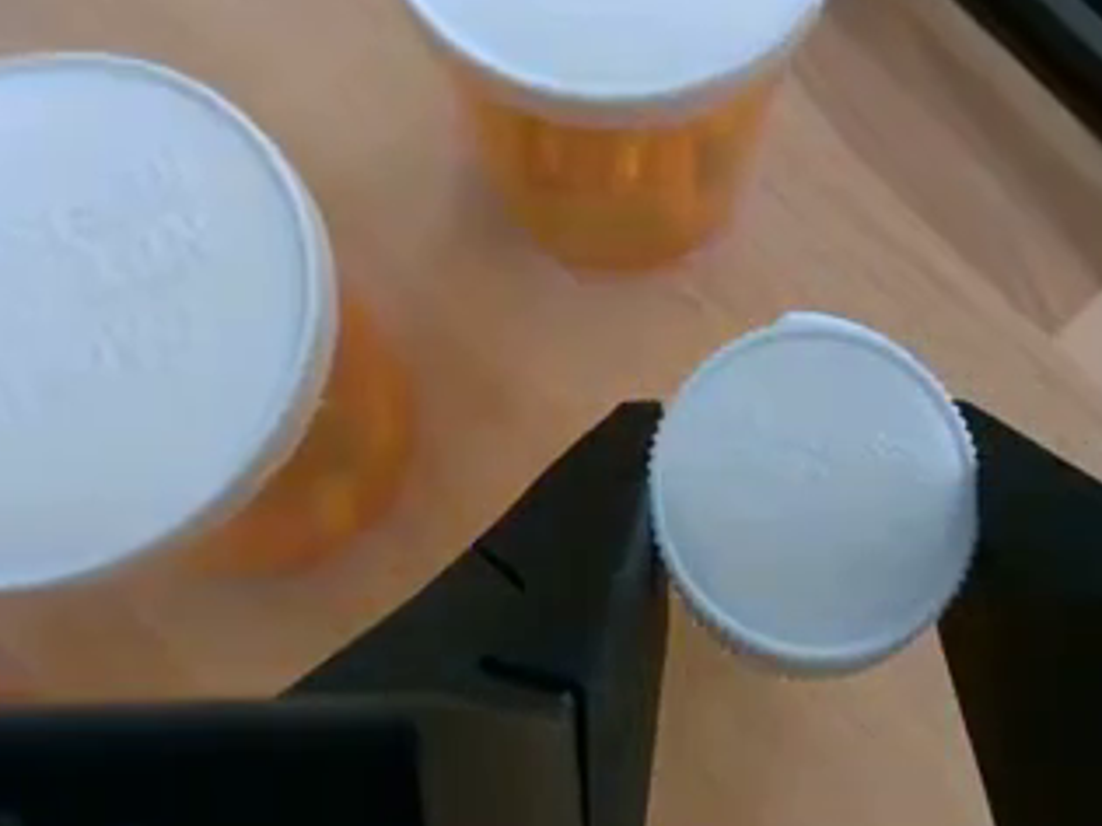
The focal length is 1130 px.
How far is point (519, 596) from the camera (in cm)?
6.7
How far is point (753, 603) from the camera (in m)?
0.088
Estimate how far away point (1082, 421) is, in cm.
16.4
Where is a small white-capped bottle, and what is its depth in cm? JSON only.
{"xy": [816, 488], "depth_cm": 9.1}
